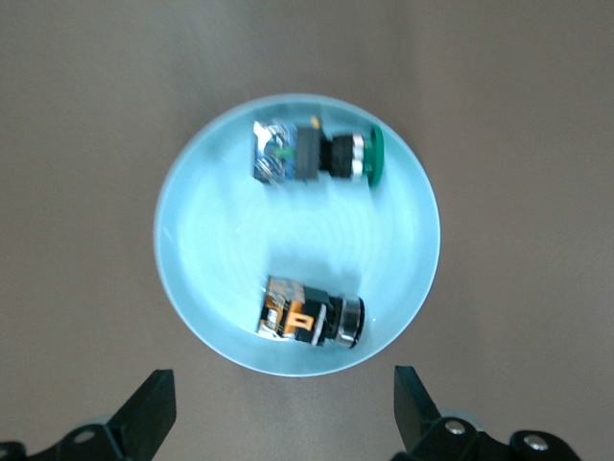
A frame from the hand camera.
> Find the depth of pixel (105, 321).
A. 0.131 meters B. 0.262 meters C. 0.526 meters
B
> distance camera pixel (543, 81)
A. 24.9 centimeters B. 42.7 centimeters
A
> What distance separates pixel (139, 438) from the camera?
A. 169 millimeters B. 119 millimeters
B
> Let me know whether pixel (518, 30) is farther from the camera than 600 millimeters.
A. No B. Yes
A
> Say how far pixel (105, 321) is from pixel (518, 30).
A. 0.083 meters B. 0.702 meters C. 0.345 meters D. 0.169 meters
C
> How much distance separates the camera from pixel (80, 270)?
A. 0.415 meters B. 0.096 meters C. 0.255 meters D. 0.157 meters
C
